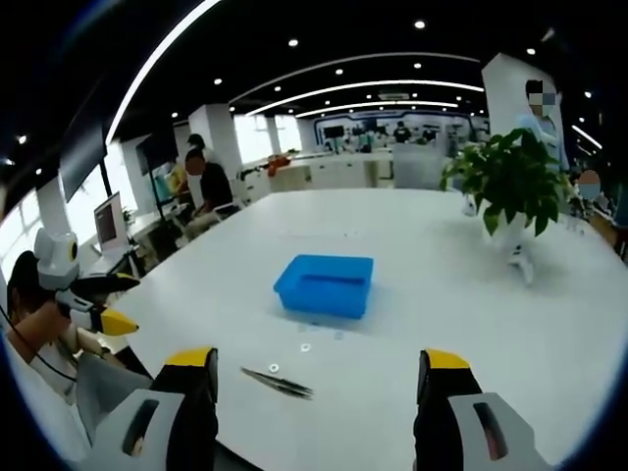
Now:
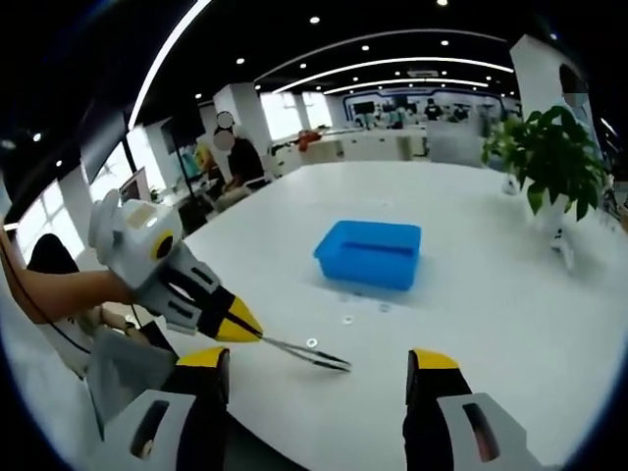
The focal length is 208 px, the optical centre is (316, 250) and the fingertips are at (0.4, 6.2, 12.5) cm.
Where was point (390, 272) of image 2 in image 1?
[343, 302]
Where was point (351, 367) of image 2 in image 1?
[313, 393]
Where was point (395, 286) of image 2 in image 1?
[349, 314]
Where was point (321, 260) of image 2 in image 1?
[280, 294]
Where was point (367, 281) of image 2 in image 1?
[323, 311]
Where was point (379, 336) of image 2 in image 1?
[334, 361]
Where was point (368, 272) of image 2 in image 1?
[323, 303]
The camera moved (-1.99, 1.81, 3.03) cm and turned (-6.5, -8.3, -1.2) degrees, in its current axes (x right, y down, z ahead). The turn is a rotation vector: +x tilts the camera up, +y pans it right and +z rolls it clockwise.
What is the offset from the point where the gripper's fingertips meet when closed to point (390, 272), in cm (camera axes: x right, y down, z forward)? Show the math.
Match in image 1: (343, 302)
Lens distortion: too large to triangulate
Depth ≈ 28.9 cm
Right of the camera ≈ 10.7 cm
Down from the camera ≈ 3.2 cm
Offset = (right, down, depth) − fingertips = (10.7, 3.2, 28.9) − (0.4, 6.2, 12.5) = (10.3, -3.0, 16.4) cm
Would the fingertips close on that exact spot? no
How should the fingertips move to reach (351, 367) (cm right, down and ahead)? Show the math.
Match in image 1: (313, 393)
Lens distortion: too large to triangulate
Depth ≈ 22.0 cm
Right of the camera ≈ 4.3 cm
Down from the camera ≈ 14.2 cm
Offset = (right, down, depth) − fingertips = (4.3, 14.2, 22.0) − (0.4, 6.2, 12.5) = (3.9, 8.0, 9.5) cm
Would the fingertips close on that exact spot? no
